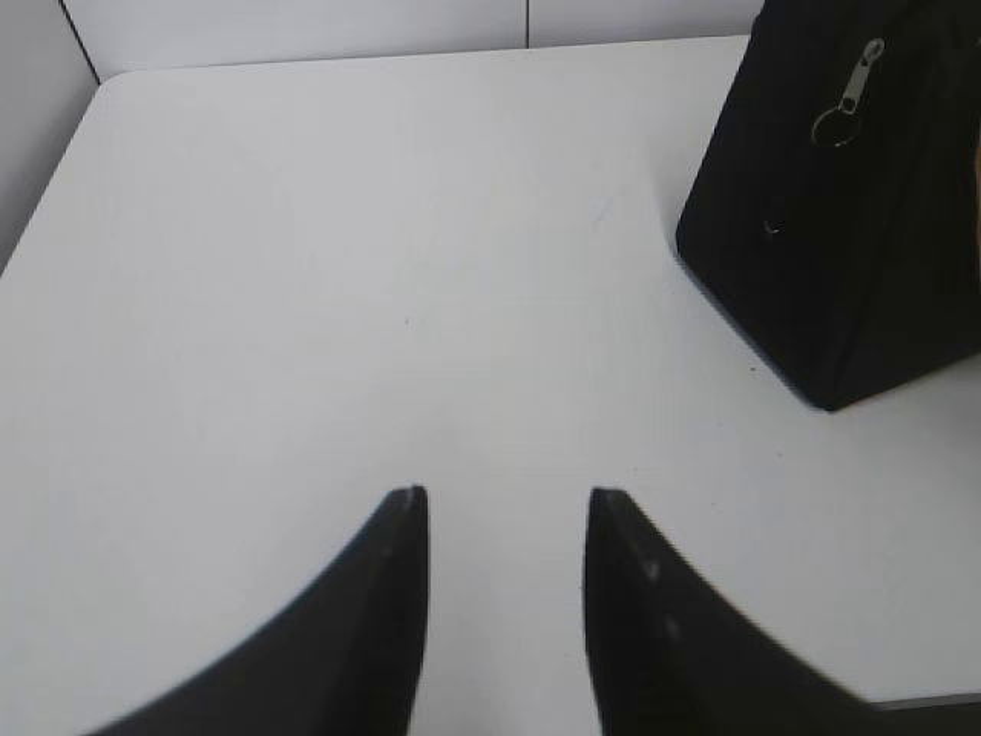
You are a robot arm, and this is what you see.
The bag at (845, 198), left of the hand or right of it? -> right
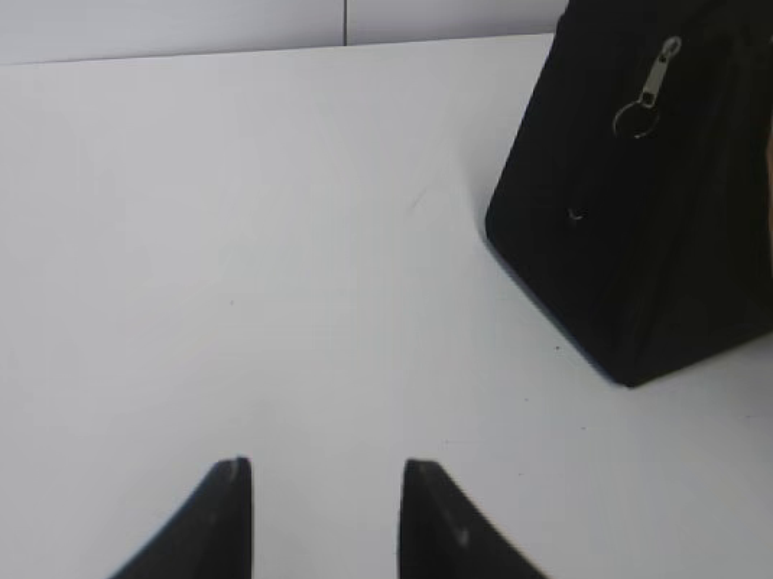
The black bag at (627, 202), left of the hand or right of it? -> right
